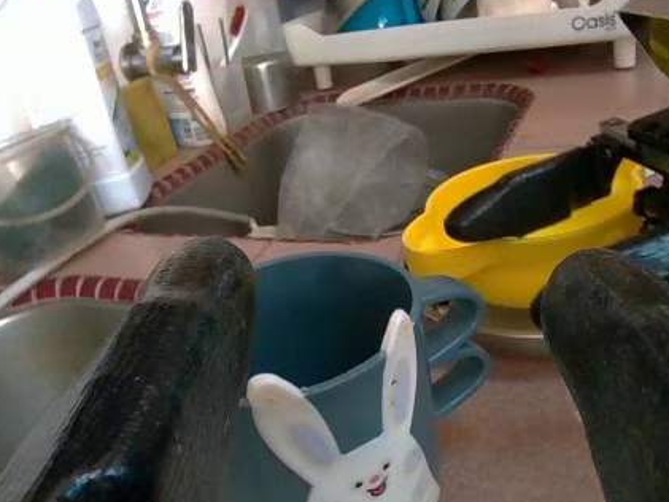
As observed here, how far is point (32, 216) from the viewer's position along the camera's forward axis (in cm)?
48.3

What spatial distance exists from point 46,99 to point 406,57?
0.438m

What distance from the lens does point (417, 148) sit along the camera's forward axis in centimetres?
71.8

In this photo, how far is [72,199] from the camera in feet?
1.658

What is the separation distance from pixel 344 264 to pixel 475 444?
94 millimetres

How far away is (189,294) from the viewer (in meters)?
0.082

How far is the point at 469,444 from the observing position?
0.262 m

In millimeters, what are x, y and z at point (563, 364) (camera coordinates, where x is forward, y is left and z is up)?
(99, -36, -18)

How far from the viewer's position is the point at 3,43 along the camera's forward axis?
52.5 centimetres

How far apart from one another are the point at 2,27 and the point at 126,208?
179mm

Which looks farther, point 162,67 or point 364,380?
point 162,67

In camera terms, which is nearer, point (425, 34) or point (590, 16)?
point (590, 16)

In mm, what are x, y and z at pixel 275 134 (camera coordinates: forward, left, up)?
(823, 76, 151)

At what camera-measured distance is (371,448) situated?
0.192 meters

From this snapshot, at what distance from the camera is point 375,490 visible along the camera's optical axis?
0.654ft

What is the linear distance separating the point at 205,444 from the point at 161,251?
453 mm

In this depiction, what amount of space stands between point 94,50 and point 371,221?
336 mm

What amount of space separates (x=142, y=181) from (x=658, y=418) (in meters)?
0.592

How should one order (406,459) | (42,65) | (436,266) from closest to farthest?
(406,459)
(436,266)
(42,65)

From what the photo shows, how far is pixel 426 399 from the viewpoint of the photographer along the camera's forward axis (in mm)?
210

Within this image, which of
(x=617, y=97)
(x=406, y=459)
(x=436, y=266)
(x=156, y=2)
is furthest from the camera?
(x=156, y=2)

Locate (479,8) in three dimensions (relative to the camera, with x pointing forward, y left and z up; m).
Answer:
(0.782, -0.181, 0.304)

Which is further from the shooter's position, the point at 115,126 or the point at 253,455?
the point at 115,126
